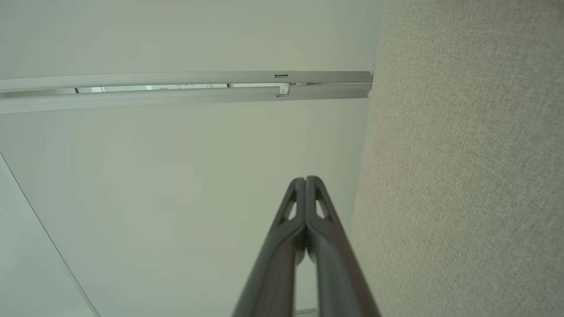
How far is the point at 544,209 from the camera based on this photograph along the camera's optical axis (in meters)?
0.147

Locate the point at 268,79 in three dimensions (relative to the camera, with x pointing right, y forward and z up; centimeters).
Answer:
(-3.0, 59.5, 17.5)

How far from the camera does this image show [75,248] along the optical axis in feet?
2.459

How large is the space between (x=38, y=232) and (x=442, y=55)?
3.244ft

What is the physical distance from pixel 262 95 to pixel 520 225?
0.523m

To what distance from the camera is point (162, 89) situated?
0.588m

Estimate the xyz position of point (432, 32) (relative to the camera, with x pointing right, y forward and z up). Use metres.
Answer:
(0.148, 0.251, 0.124)

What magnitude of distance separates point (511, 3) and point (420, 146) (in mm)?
147

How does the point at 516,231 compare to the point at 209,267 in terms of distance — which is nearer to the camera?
the point at 516,231

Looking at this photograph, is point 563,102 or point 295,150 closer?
point 563,102

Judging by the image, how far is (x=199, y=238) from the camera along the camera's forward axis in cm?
76.2

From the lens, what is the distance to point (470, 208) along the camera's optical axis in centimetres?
20.5

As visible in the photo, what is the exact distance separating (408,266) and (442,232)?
8.6 cm

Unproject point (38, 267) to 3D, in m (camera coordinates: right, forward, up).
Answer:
(-0.710, 0.770, -0.318)

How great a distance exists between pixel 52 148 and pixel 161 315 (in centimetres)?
62.0

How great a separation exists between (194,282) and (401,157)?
77.0 cm

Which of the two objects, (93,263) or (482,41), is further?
(93,263)

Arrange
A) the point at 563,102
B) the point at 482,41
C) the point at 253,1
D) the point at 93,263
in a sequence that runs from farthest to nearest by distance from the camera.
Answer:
1. the point at 93,263
2. the point at 253,1
3. the point at 482,41
4. the point at 563,102

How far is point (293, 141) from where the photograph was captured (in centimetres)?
66.2

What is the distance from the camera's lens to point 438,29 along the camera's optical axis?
9.56 inches

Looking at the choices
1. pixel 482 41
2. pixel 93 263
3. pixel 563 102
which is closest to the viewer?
pixel 563 102

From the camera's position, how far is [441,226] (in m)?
0.251

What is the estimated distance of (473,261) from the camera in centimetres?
20.6
